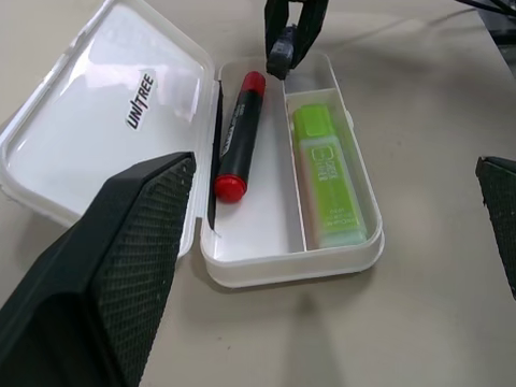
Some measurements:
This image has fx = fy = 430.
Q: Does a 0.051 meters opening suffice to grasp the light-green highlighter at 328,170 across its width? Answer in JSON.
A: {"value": true}
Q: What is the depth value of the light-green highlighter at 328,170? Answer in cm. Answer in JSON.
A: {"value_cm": 23.1}
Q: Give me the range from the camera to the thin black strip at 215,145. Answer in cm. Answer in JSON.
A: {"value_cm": 26.3}
